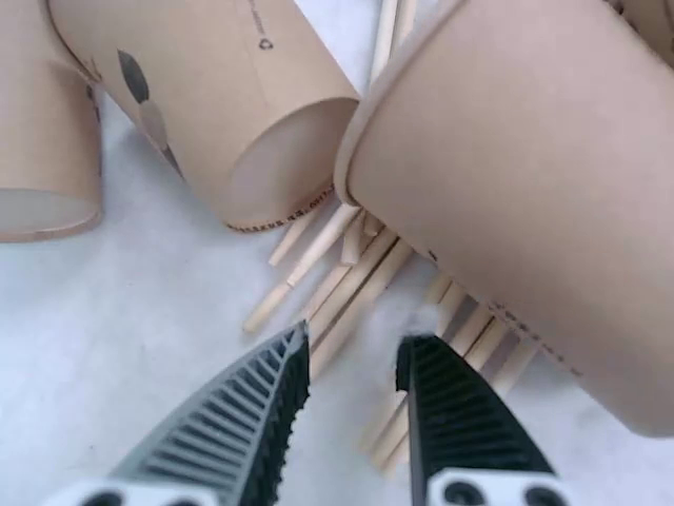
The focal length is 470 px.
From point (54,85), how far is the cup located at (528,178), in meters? Around 0.148 m.
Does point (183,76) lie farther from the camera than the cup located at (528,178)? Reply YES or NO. YES
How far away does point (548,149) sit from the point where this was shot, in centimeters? It's roughly 8.4 cm from the lens.
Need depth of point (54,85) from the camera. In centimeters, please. 15.3 cm, roughly.
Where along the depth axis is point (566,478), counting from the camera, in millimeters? Roughly 124 mm.
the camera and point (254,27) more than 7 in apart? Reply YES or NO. NO
